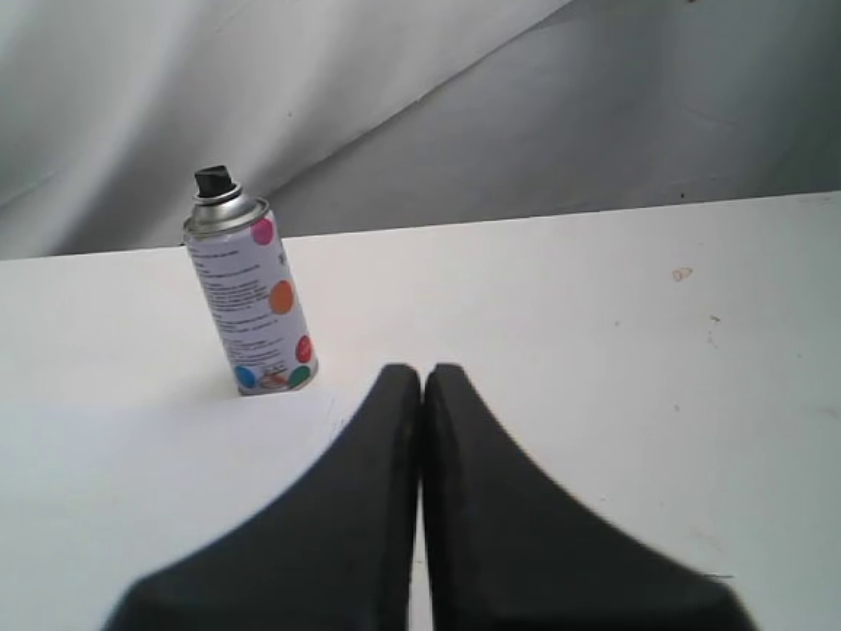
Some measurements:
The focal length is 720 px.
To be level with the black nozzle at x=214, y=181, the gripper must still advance 35 cm.
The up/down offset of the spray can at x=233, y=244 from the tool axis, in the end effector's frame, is 8 cm down.
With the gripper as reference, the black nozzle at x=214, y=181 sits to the left.
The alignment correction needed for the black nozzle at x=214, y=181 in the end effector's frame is 12 cm left and 4 cm down.
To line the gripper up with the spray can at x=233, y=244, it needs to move 11 cm left.
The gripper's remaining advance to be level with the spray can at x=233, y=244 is 33 cm.
